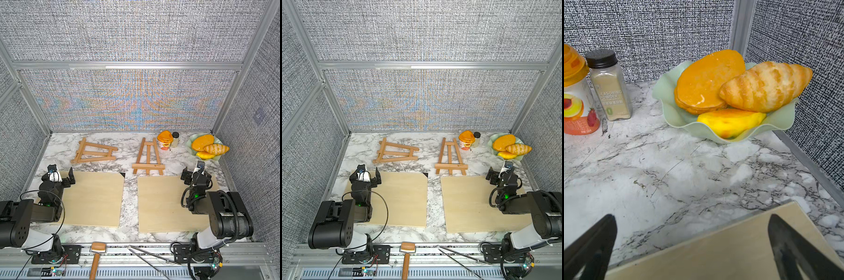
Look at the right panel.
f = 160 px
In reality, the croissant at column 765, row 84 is 7 centimetres wide.
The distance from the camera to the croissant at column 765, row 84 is 22 centimetres.
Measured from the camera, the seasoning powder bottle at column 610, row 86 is 26 centimetres away.
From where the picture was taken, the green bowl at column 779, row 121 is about 22 centimetres away.
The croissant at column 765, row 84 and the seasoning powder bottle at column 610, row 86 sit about 24 centimetres from each other.
